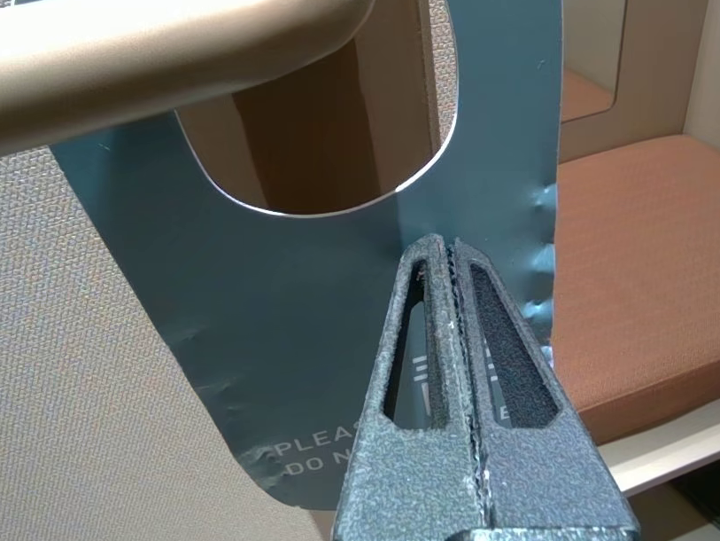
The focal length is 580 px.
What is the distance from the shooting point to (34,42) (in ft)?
0.239

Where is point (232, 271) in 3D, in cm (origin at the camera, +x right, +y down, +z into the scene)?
(-2.6, 0.0, 11.9)

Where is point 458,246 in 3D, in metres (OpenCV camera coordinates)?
(0.020, -0.005, 0.117)

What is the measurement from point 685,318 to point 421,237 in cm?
65.3

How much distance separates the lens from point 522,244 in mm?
124

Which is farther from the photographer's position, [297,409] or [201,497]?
[201,497]

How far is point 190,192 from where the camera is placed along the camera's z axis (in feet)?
0.352

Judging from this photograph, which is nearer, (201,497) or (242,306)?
(242,306)

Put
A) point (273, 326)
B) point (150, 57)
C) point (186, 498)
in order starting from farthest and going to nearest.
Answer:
point (186, 498) > point (273, 326) > point (150, 57)

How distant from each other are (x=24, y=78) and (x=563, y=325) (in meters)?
0.676

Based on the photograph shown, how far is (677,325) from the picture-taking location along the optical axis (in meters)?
0.648

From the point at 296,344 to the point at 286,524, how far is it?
0.566ft

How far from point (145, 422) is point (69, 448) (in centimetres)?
2.6

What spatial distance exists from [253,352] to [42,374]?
93mm

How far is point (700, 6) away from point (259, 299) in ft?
3.256

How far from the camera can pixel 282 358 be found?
0.447 feet

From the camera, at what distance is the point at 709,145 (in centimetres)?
92.3

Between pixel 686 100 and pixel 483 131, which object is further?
pixel 686 100

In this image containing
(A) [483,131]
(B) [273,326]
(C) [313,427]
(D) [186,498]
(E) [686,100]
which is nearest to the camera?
(A) [483,131]

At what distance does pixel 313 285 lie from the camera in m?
0.123

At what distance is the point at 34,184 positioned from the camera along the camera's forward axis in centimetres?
15.5

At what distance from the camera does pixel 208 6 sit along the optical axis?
7.8 cm

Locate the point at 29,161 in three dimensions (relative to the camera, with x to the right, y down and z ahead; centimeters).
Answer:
(-8.4, -2.8, 15.1)
